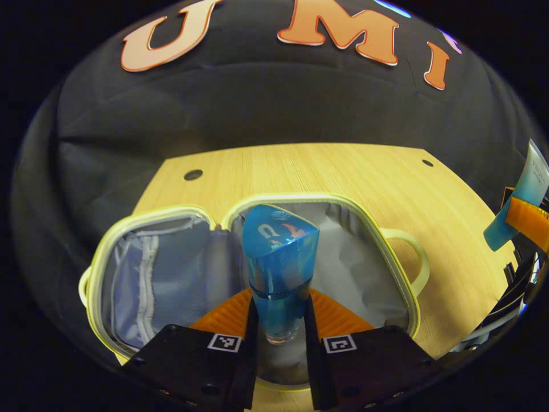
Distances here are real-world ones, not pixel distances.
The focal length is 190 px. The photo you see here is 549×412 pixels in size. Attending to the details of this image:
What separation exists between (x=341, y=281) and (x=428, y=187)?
0.506m

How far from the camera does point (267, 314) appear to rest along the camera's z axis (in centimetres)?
10.2

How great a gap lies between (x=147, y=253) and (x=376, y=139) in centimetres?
83.0

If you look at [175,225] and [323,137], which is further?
[323,137]

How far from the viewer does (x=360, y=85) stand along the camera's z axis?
40.8cm

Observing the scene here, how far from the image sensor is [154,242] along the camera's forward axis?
26.7 cm

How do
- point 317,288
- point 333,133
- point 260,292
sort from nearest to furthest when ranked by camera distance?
point 260,292
point 317,288
point 333,133

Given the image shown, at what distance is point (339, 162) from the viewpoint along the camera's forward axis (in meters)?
0.547

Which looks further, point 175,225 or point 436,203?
point 436,203

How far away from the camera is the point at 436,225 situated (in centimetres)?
32.8

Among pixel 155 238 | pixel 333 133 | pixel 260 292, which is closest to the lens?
pixel 260 292

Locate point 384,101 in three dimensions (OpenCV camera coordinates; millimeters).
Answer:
(377, -422, 457)

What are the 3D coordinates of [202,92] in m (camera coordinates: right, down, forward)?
(-0.204, -0.359, 0.389)

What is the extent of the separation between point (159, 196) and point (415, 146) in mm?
1058

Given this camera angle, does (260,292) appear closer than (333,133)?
Yes

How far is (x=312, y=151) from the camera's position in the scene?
0.601 metres

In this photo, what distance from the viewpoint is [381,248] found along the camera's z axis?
0.728 feet

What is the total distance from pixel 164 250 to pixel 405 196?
58.2cm

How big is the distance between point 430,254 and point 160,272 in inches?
20.07

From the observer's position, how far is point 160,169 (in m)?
0.548

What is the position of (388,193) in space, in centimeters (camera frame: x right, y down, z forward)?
(30.8, -4.1, 42.7)

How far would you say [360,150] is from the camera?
620mm

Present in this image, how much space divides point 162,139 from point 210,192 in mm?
309
